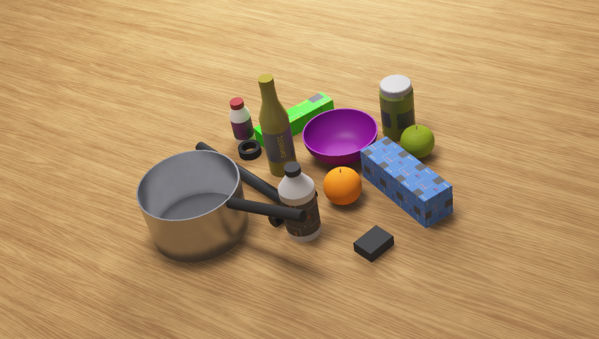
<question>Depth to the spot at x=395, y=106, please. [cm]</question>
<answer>Looking through the camera, the spot at x=395, y=106 is about 164 cm away.</answer>
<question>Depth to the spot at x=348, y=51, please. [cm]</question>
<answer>Looking through the camera, the spot at x=348, y=51 is about 200 cm away.</answer>
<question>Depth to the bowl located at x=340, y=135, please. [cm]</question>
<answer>Looking through the camera, the bowl located at x=340, y=135 is about 174 cm away.</answer>
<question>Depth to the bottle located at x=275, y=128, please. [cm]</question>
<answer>Looking through the camera, the bottle located at x=275, y=128 is about 159 cm away.</answer>
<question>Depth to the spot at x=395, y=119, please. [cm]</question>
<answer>Looking through the camera, the spot at x=395, y=119 is about 167 cm away.</answer>
